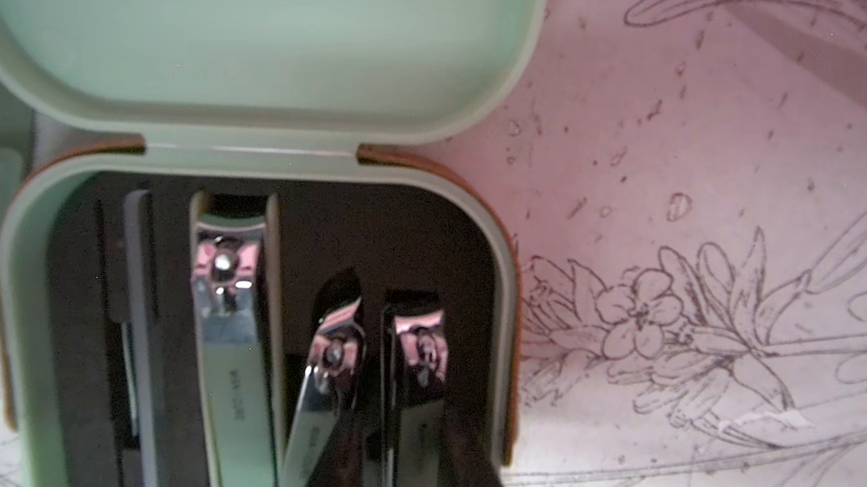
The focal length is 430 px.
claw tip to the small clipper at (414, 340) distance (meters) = 0.021
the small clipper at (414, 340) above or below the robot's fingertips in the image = above
